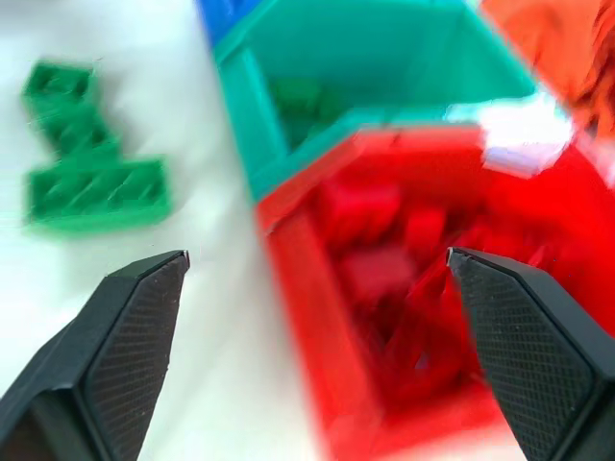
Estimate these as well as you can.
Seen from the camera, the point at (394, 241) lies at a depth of 193 millimetres.
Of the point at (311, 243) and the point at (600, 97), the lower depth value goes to the point at (311, 243).
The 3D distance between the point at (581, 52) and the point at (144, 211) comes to 387 millimetres.
